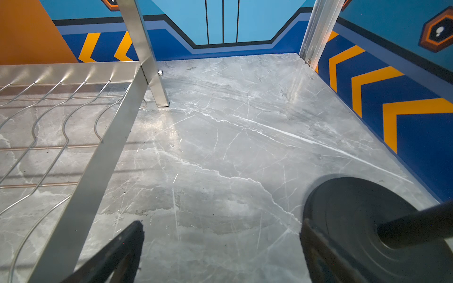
[request] how much do i slide the jaws over and up or down so they're lined up on the dish rack at pixel (98, 159)
A rough figure will do.
[reply] left 0.11 meters / up 0.01 meters
[request] How far is it, along the gripper's heading, from the fingertips to the dish rack at pixel (98, 159)? A rough figure will do.
[reply] 0.05 meters
